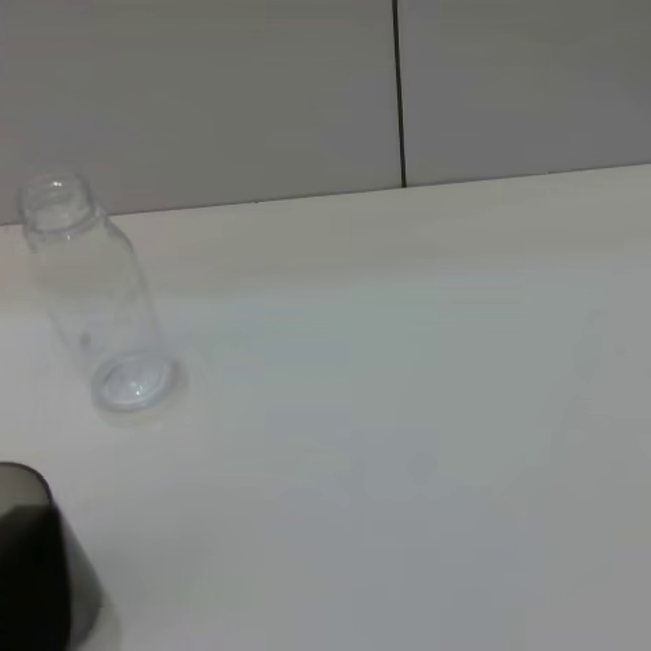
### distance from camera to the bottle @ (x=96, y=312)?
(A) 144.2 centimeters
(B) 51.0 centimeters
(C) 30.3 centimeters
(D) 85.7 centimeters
B

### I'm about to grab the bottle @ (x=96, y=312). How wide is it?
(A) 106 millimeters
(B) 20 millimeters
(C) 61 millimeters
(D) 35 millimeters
C

